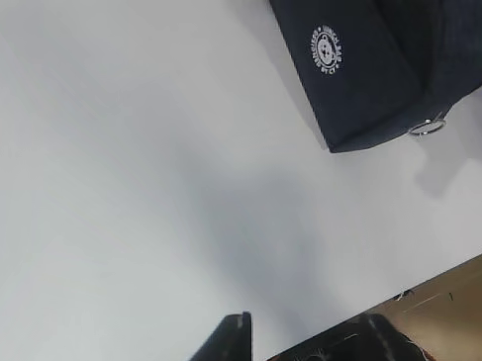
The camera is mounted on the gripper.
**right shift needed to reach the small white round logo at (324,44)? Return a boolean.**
true

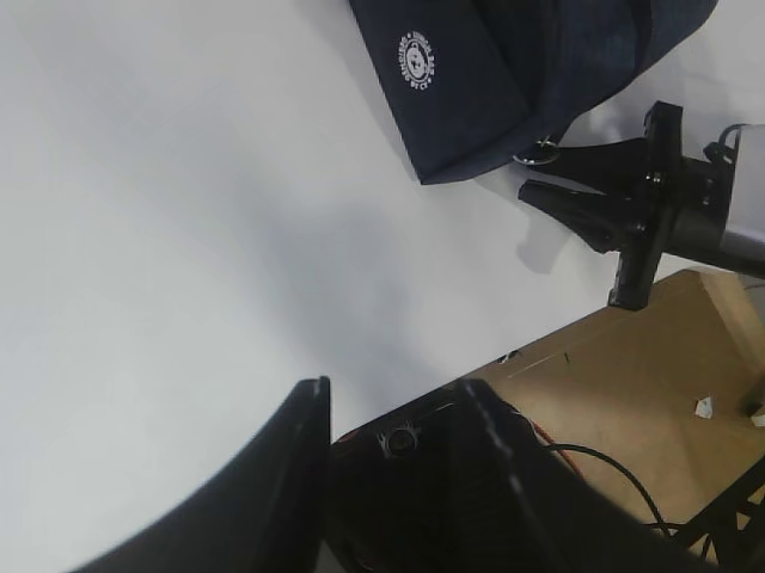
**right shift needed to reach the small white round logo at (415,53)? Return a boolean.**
true

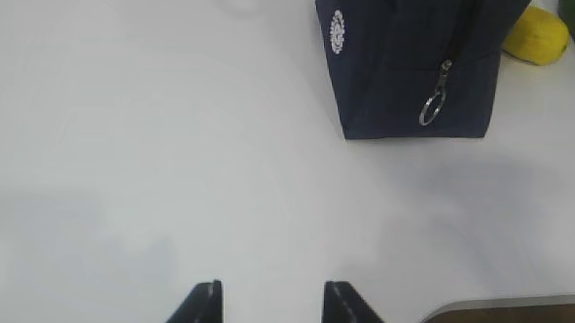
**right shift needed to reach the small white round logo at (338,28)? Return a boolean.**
true

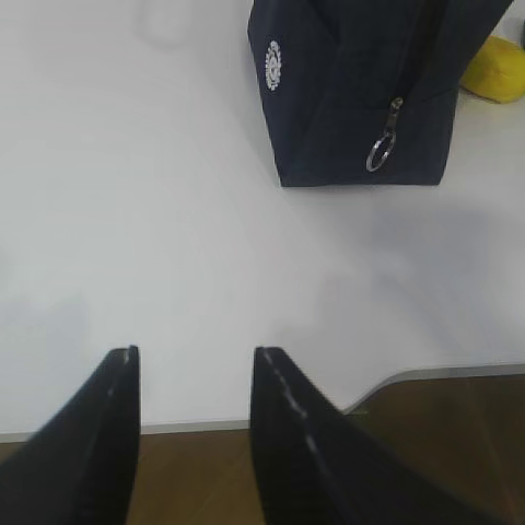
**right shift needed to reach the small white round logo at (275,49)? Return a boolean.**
true

